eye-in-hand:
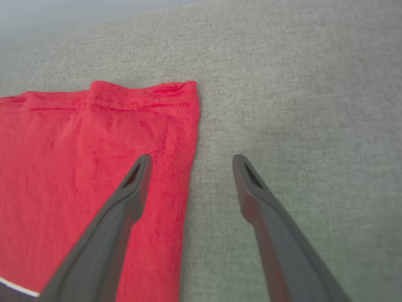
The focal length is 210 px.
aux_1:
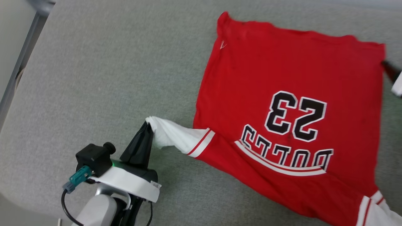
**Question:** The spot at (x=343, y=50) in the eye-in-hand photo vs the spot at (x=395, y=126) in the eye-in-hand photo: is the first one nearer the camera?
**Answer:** nope

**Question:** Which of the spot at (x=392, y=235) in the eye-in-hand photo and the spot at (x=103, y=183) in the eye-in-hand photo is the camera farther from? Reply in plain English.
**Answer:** Given the spot at (x=392, y=235) in the eye-in-hand photo and the spot at (x=103, y=183) in the eye-in-hand photo, the farther one from the lens is the spot at (x=103, y=183) in the eye-in-hand photo.

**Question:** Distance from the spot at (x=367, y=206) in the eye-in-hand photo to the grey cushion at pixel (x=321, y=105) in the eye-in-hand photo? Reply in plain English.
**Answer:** The distance of the grey cushion at pixel (x=321, y=105) in the eye-in-hand photo from the spot at (x=367, y=206) in the eye-in-hand photo is about 67mm.

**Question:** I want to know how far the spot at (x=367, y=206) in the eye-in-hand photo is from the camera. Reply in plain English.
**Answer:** Along the camera's viewing axis, the spot at (x=367, y=206) in the eye-in-hand photo is 119mm out.

